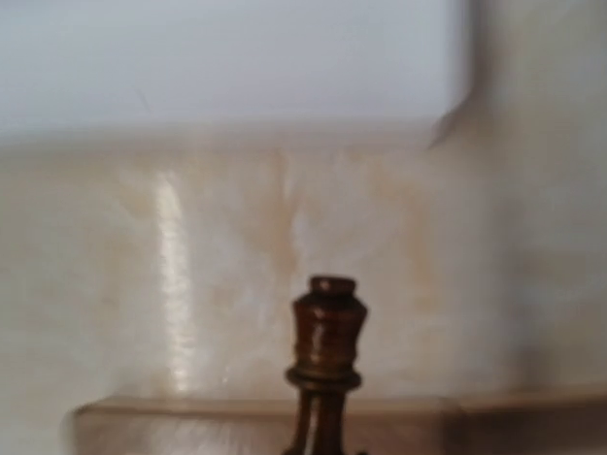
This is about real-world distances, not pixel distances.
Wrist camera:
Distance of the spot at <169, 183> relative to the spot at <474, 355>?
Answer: 133mm
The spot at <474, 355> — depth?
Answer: 171mm
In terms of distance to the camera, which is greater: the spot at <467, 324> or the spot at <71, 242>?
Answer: The spot at <71, 242>
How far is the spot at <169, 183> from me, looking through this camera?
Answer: 193mm
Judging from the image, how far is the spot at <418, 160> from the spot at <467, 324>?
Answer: 62mm
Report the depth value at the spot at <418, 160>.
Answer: 177mm
